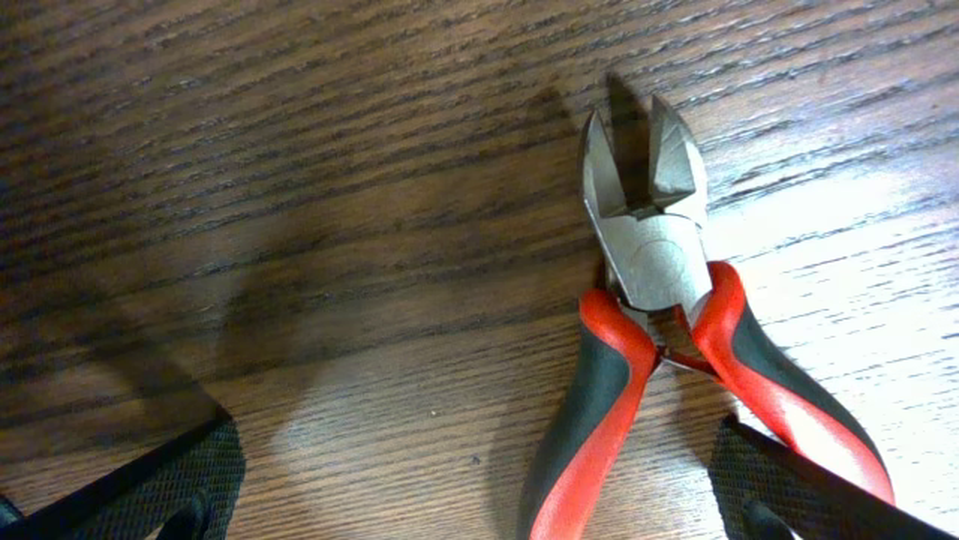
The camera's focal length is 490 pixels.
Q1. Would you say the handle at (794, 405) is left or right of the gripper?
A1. Right, no doubt.

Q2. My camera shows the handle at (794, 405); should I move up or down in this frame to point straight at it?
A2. Up.

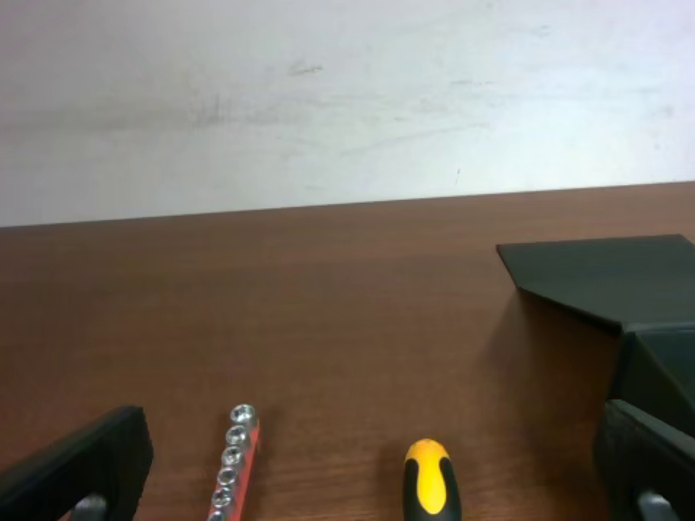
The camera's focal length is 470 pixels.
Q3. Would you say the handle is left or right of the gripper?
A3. Right, no doubt.

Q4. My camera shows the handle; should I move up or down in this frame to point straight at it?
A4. Down.

